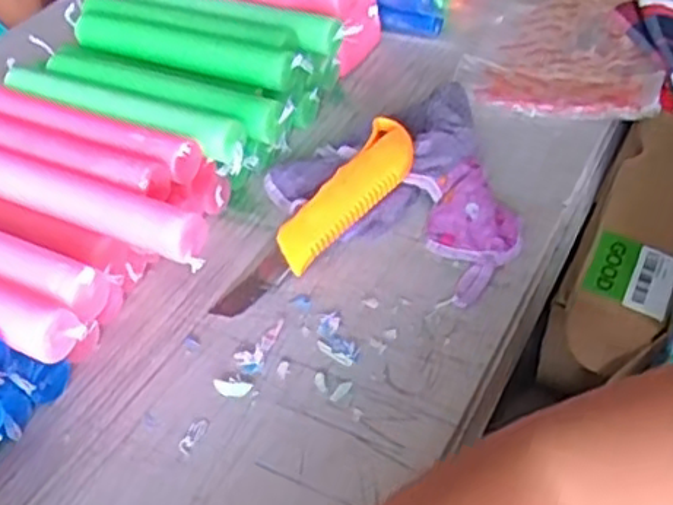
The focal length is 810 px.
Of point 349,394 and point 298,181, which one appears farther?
point 298,181

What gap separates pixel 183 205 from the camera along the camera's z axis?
0.53 metres

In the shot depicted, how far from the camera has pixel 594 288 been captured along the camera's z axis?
22.75 inches

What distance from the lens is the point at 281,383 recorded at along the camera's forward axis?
1.480 ft

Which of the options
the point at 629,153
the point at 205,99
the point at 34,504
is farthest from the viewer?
the point at 629,153

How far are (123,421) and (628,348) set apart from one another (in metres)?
0.36

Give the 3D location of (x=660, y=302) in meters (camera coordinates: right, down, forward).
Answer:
(0.230, 0.036, 0.578)

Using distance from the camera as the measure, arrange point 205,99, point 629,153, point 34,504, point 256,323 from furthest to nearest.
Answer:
point 629,153, point 205,99, point 256,323, point 34,504

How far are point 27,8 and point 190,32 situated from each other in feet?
1.96

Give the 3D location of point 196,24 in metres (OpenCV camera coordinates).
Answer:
(-0.106, -0.172, 0.613)

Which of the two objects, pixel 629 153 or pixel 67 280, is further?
pixel 629 153

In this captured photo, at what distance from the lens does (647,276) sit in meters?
0.58

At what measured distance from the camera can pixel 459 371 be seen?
17.80 inches

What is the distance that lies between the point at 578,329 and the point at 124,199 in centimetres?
32.5

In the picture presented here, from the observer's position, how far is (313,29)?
1.954 feet

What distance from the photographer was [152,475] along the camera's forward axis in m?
0.41

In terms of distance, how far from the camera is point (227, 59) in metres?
0.58

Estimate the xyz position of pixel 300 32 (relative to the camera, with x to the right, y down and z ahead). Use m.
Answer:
(-0.027, -0.161, 0.597)

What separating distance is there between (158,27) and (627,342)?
16.48 inches

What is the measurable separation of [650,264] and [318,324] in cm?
26.1

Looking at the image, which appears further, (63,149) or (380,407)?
(63,149)

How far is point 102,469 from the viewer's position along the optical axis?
16.43 inches

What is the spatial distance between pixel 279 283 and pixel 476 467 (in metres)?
0.23
